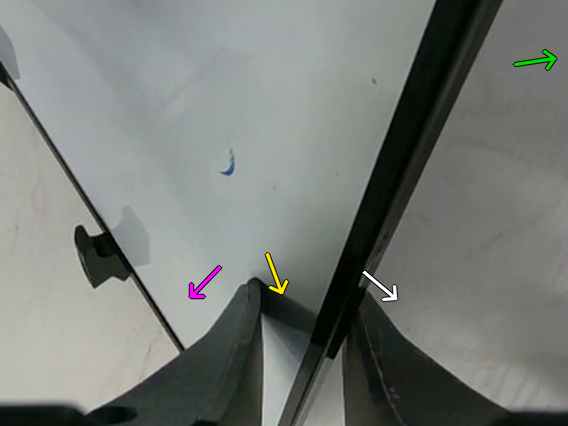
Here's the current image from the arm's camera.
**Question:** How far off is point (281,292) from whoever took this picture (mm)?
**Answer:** 158 mm

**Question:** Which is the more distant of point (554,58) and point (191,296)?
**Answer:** point (191,296)

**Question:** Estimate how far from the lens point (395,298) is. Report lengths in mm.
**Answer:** 208 mm

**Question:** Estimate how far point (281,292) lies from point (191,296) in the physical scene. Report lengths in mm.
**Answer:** 66 mm

